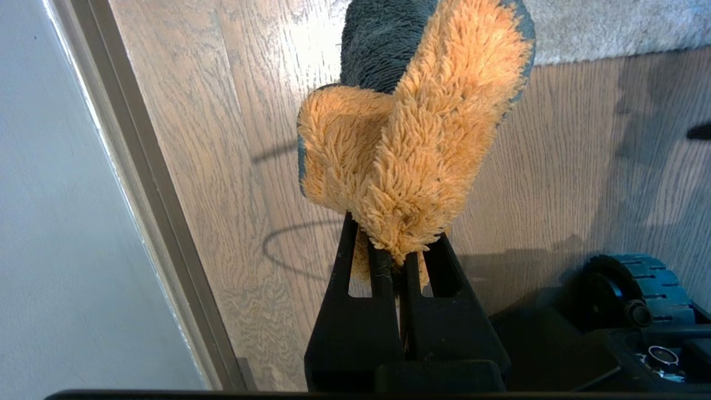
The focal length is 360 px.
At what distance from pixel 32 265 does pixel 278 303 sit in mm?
340

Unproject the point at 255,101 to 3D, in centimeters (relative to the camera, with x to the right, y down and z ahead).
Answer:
(-13.0, -13.2, 47.1)

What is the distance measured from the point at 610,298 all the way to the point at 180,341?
0.608m

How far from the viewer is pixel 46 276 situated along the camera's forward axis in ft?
1.151

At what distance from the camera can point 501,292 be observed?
0.593 m

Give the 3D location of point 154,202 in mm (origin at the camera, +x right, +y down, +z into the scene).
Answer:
(-266, -2, 480)

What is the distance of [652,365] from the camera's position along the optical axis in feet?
1.184

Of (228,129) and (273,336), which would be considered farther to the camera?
(273,336)

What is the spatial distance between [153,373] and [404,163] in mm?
540

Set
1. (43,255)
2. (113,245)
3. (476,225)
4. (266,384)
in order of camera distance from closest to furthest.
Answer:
(43,255), (113,245), (476,225), (266,384)

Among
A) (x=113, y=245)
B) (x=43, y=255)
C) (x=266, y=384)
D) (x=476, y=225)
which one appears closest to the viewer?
(x=43, y=255)

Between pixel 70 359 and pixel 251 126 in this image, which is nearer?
pixel 70 359

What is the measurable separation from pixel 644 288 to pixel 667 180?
176 millimetres

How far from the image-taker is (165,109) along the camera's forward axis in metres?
0.474

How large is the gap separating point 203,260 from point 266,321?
15.2 centimetres

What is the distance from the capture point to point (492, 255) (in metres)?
0.565

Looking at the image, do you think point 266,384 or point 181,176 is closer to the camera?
point 181,176

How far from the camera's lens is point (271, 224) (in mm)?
547

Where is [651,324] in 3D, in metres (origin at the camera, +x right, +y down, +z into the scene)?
(0.330, 0.134, 0.405)

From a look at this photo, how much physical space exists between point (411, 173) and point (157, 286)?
513mm

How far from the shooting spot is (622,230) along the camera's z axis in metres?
0.542

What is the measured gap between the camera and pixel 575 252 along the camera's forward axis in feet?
1.834

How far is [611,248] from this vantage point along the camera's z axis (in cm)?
55.5
